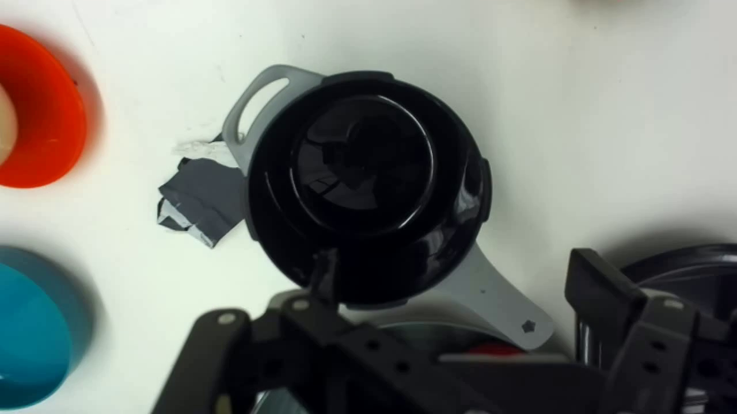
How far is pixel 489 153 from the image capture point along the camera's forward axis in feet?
0.902

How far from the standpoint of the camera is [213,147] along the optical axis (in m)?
0.266

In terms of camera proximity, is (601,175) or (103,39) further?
(601,175)

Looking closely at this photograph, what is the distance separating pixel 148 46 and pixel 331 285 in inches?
8.19

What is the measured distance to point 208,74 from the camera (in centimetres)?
25.6

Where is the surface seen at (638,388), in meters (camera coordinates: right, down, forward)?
(0.049, 0.033, 0.077)

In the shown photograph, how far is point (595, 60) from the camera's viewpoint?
0.860ft

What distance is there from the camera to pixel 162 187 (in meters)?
0.269

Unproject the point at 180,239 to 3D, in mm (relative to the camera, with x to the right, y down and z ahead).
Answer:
(-127, 21, 284)

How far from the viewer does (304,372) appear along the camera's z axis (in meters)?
0.117

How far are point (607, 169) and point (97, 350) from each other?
0.378 metres

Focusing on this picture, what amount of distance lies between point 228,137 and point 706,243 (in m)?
0.334

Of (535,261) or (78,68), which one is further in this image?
(535,261)

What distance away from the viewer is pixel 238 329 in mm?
104

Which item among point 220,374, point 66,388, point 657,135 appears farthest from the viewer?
point 66,388

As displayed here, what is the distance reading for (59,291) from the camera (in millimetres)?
279

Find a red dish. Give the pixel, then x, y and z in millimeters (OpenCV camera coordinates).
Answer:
(52, 115), at (-188, -56, 251)

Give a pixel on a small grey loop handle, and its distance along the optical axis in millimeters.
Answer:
(242, 109), 260 millimeters

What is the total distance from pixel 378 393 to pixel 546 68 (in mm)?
244
